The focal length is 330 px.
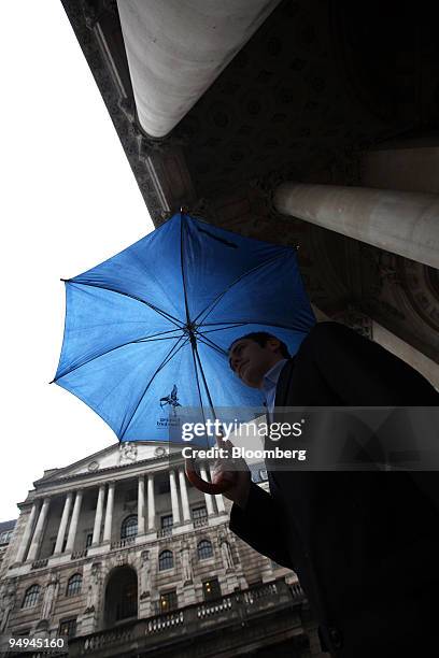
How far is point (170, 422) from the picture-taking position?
388 cm

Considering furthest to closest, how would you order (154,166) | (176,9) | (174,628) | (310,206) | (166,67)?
(174,628)
(154,166)
(310,206)
(166,67)
(176,9)

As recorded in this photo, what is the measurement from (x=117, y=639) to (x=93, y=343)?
60.7 feet

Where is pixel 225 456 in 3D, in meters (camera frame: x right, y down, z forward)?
(0.04, 0.82, 2.14)

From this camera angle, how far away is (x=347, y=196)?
209 inches

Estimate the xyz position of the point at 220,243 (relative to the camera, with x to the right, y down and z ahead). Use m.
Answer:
(0.01, -1.10, 4.27)

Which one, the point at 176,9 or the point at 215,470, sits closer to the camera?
the point at 215,470

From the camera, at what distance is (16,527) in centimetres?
2819

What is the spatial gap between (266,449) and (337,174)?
831 cm

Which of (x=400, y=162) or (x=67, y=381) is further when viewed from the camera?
(x=400, y=162)

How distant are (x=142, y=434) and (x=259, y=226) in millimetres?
7233

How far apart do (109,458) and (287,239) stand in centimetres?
3108

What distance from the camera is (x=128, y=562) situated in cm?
2395

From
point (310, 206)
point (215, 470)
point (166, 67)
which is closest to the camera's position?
point (215, 470)

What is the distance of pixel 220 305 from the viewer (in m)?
4.08

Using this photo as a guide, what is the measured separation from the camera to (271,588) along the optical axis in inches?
653

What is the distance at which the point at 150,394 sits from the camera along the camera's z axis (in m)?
3.99

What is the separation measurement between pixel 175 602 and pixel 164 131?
87.1 feet

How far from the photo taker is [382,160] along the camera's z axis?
688 cm

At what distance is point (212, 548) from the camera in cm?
2422

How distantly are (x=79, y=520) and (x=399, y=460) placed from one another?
110ft

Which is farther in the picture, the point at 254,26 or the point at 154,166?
the point at 154,166

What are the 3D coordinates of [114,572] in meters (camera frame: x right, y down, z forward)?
(-7.65, 17.76, 24.12)
